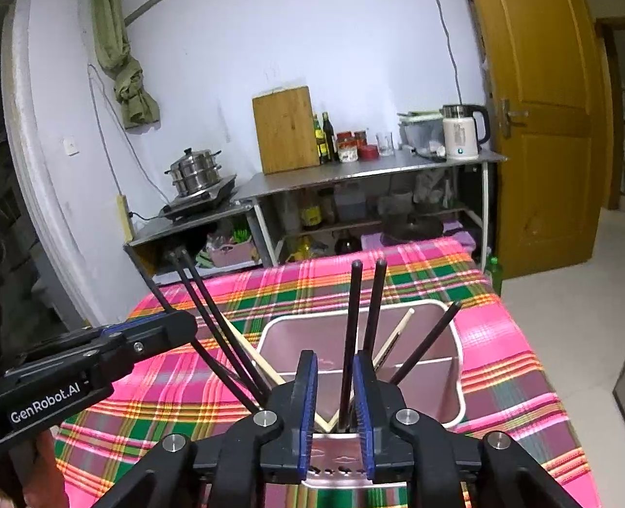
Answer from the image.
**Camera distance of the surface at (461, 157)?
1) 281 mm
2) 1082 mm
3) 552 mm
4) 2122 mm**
2

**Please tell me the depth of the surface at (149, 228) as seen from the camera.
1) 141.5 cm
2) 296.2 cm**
1

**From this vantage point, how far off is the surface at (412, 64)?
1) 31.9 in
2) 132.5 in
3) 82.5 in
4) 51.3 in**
4

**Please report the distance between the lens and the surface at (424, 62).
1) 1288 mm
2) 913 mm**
1

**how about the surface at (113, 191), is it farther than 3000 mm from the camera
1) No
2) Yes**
1

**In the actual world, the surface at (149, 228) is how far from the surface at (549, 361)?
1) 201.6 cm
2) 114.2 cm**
1

